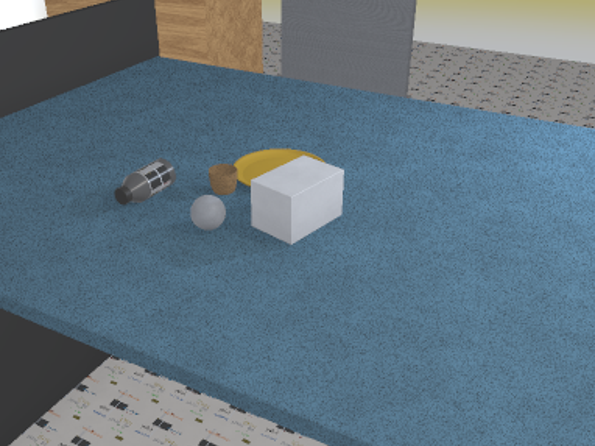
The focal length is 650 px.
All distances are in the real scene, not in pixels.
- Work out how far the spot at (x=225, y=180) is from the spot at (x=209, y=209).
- 13.2cm
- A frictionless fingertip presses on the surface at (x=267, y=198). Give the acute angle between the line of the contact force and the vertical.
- 90°
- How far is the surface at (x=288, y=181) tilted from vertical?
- 90°
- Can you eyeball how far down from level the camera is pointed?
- 30°
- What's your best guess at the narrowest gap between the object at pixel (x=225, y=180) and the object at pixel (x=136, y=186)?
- 6.1cm
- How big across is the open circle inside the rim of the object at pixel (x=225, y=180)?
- 4.9cm
